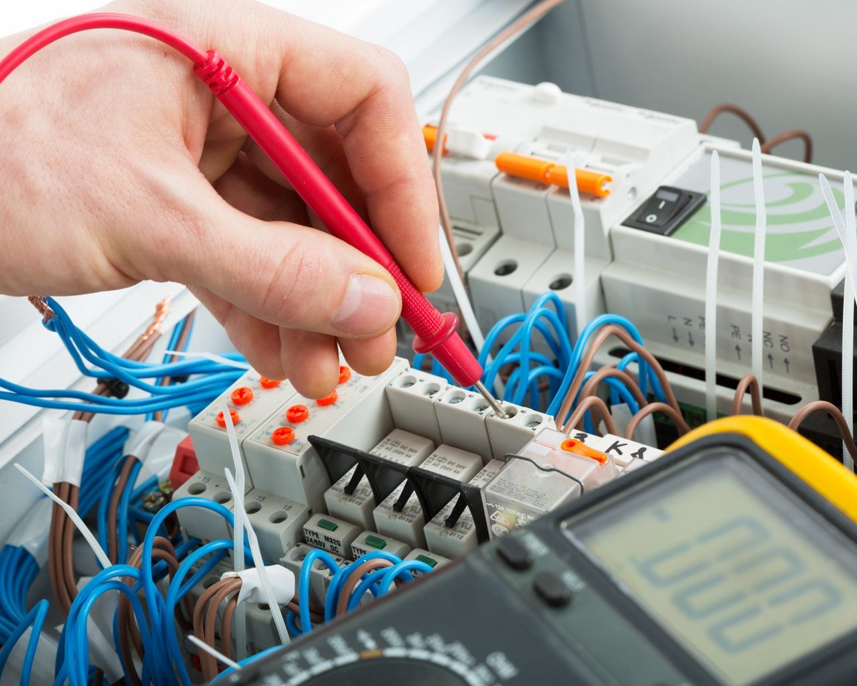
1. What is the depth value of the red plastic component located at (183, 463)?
Close to 478 millimeters.
